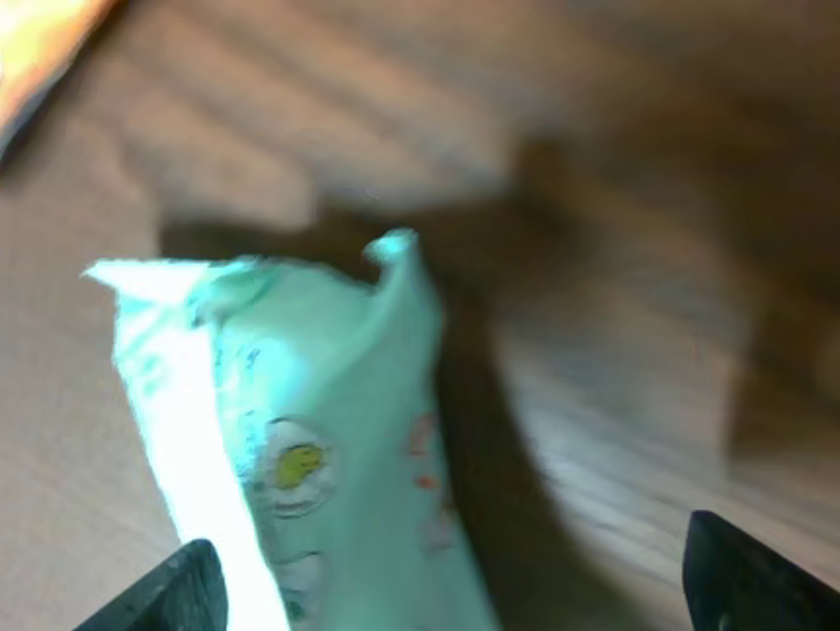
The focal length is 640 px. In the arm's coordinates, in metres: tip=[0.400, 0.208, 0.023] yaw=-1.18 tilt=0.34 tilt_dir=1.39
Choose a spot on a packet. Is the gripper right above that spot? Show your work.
Packet: pixel (278, 354)
Spot straight below the gripper: (483, 485)
Offset right in the image ≈ -0.024 m
Offset up in the image ≈ 0.034 m
Image right, in the arm's axes = (cos(yaw), sin(yaw)) = (cos(-1.18), sin(-1.18)) = (0.381, -0.925)
Image up, in the arm's axes = (-sin(yaw), cos(yaw)) = (0.925, 0.381)
Move = offset right × image right + offset up × image up = -0.024 × (0.381, -0.925) + 0.034 × (0.925, 0.381) = (0.022, 0.035) m
Target = tip + move = (0.400, 0.208) + (0.022, 0.035) = (0.422, 0.243) m
Length of the move = √(0.022² + 0.035²) = 0.041 m
Lined up (within 0.02 m)? 0.041 ≥ 0.02, so no
